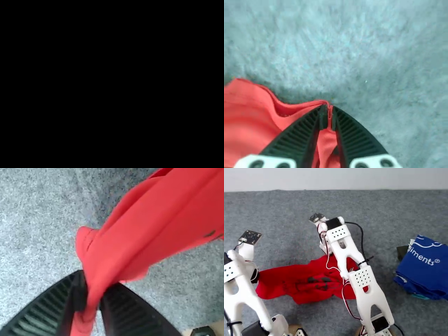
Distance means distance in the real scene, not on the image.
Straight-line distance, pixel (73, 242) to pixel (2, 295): 3 inches.
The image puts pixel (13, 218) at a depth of 8 inches.
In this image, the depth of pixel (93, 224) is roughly 8 inches.
